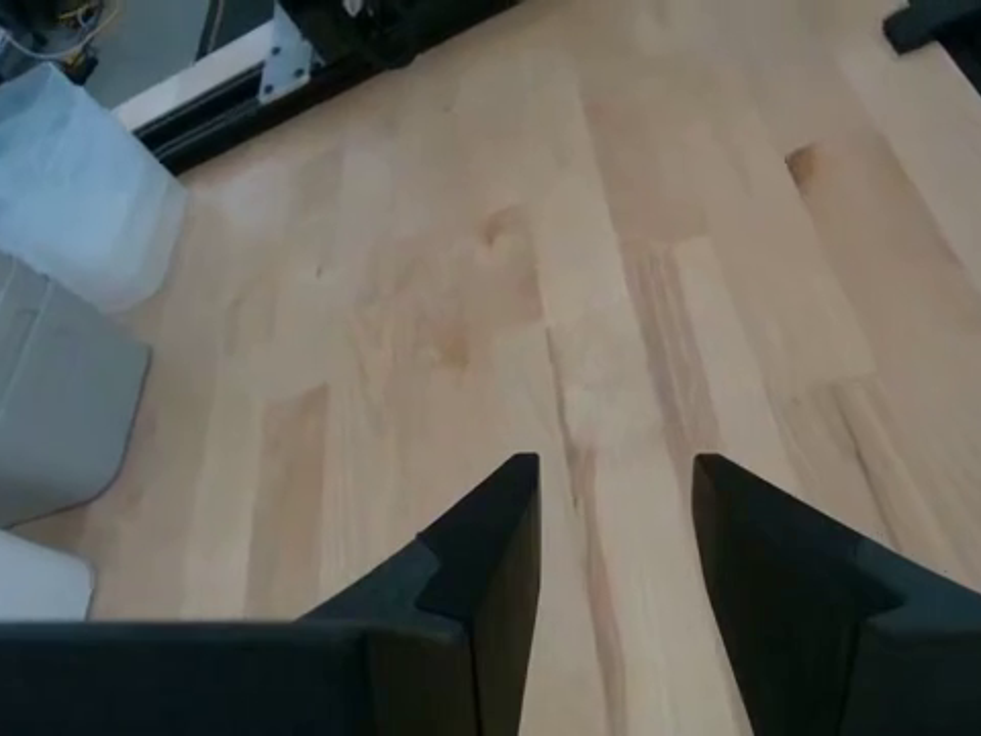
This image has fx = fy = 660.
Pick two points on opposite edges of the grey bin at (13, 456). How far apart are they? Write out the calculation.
Physical span ≈ 16.3 cm
Opposite edges: (23, 264), (23, 520)
Apparent span = 520 - 264 = 256 px
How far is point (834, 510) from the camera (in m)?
0.256
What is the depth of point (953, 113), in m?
0.315
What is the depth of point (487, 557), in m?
0.071
